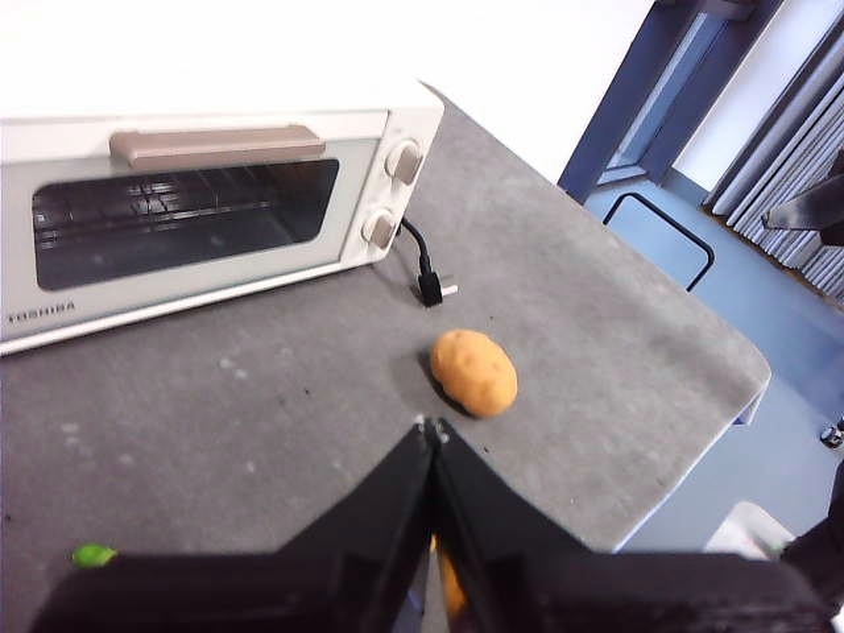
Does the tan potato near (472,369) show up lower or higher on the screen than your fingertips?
higher
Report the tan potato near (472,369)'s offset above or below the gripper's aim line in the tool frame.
6.2 in down
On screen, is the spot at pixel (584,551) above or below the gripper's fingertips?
below
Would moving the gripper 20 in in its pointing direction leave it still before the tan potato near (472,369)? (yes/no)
no
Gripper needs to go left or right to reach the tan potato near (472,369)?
right
